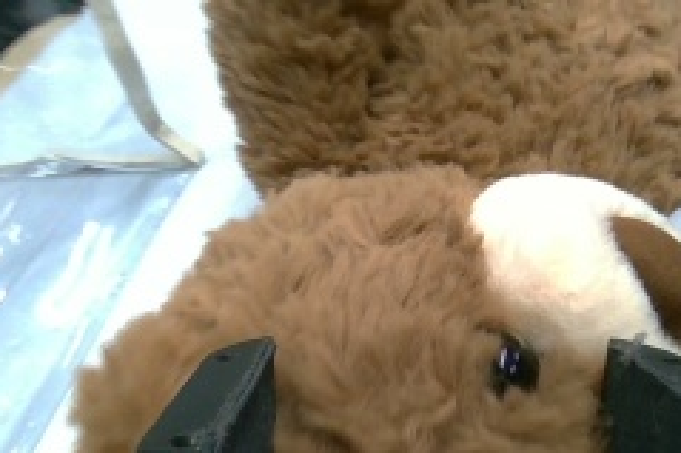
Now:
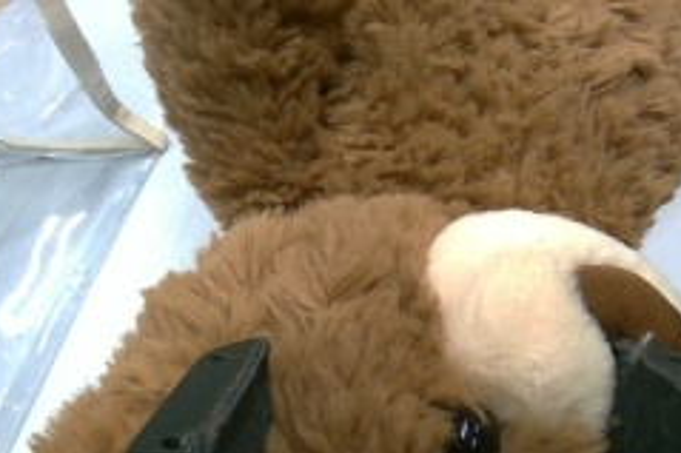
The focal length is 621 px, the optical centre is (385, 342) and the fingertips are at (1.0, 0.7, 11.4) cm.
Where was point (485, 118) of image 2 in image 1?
[519, 109]
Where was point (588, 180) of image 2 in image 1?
[611, 171]
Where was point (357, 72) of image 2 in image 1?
[401, 69]
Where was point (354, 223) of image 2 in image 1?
[402, 183]
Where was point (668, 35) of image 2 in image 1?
out of view
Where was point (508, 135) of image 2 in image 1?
[540, 124]
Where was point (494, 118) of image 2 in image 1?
[527, 109]
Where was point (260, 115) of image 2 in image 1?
[314, 96]
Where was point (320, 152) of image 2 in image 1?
[365, 136]
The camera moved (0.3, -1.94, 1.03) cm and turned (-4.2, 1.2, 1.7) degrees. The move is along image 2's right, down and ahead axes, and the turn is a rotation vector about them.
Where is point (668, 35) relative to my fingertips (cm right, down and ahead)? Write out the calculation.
Same point in image 1: out of view, so can't triangulate
Depth by eye ≈ 18.2 cm
Right of the camera = (x - centre x) · depth / focal length = (668 - 385) · 18.2 / 621 = 8.3 cm
Down from the camera = (y - centre y) · depth / focal length = (35 - 342) · 18.2 / 621 = -9.0 cm
From the fingertips = (right, down, depth) - fingertips = (8.3, -9.0, 18.2) - (1.0, 0.7, 11.4) = (7.3, -9.7, 6.8) cm
Would closing now pinch that exact spot? no
